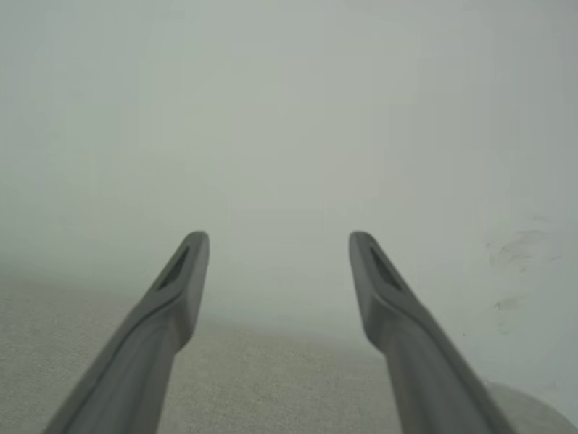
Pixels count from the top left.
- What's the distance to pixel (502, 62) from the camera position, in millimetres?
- 493mm
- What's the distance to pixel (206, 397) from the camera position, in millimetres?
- 325mm
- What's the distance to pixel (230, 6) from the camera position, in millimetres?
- 527mm
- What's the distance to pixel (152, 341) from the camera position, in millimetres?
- 73mm
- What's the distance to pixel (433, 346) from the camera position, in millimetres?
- 68mm
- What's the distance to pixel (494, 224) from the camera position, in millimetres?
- 545mm
